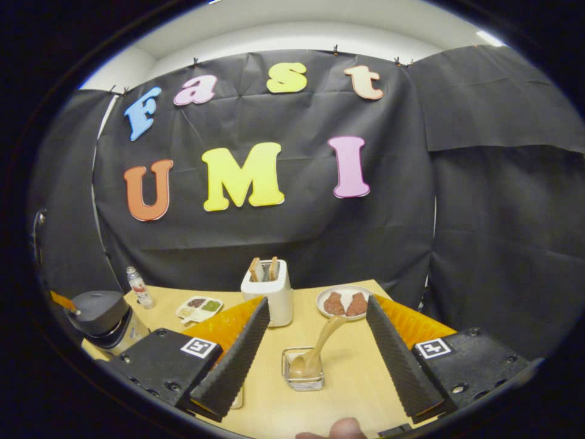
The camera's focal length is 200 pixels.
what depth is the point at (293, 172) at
I'd estimate 33.4 in.
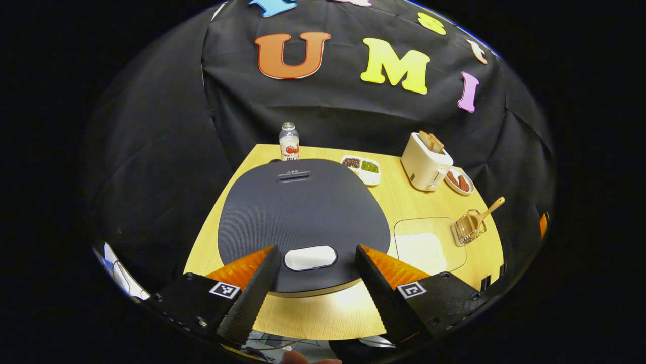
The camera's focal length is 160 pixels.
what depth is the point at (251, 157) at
I'd estimate 23.1 in.
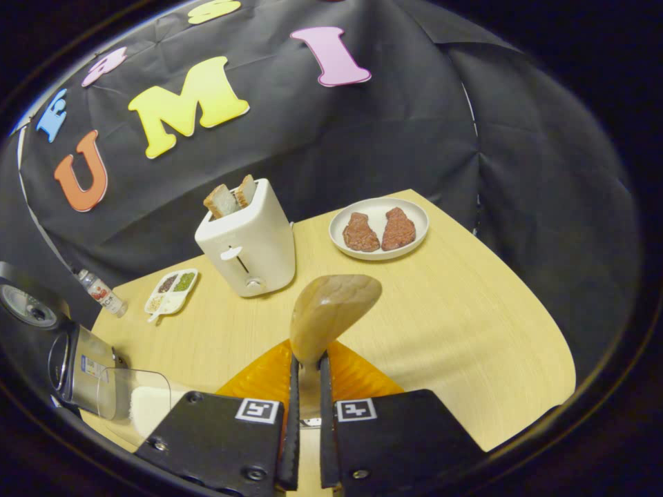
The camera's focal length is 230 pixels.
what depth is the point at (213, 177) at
I'd estimate 22.5 in.
